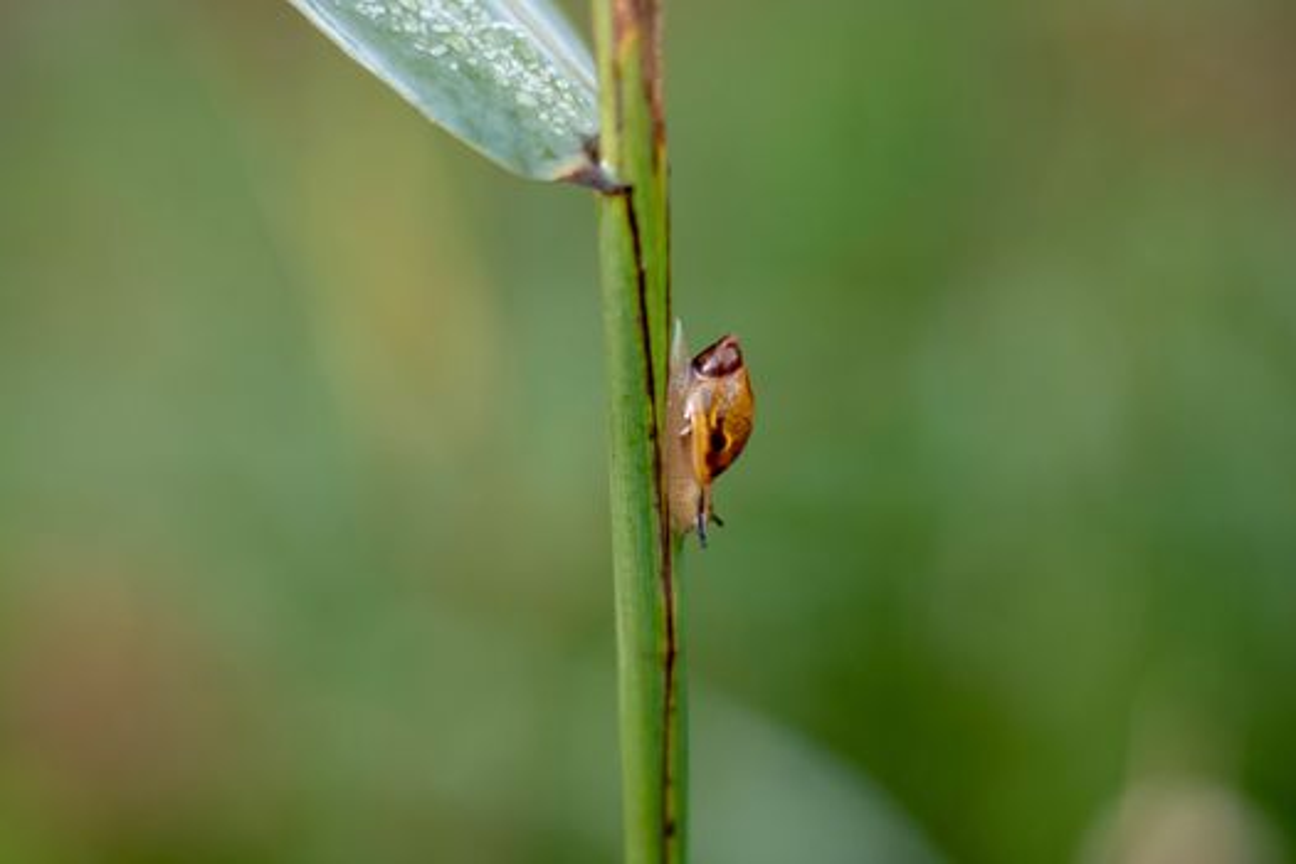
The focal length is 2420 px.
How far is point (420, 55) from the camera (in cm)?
12.7
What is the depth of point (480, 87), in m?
0.127
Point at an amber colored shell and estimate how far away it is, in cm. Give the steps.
Pixel: (704, 425)
Edges: (687, 531), (719, 339)
Size in the image = √((719 − 687)² + (531 − 339)²) = 195 px
True size ≈ 1.1 cm
Distance = focal length × true size / size in the image = 2420 × 1.1 / 195 = 13.7 cm
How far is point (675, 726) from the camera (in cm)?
13.2
